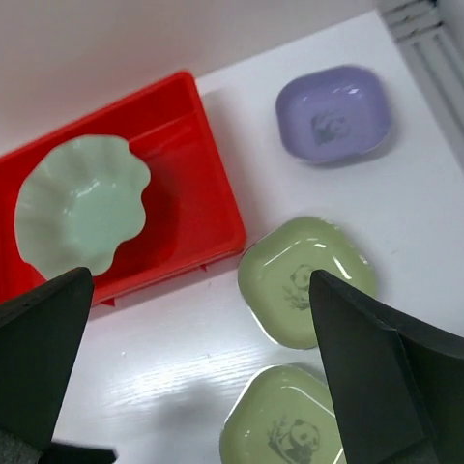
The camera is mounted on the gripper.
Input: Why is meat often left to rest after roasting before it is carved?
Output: Resting helps the meat keep more of its juices when it is cut.
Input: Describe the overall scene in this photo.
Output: Several small dishes sit on a white surface, seen from above between two dark gripper fingers. A pale green dish with a wavy rim rests in a red tray on the left, while other dishes with panda designs lie outside it.
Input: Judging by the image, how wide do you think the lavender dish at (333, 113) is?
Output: It's about 146 mm across.
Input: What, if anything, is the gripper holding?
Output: Nothing; it is open and empty.
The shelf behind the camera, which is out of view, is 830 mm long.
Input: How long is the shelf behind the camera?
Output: The shelf is 830 mm long.
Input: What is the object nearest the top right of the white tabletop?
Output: It is a small purple dish with a panda design on it.
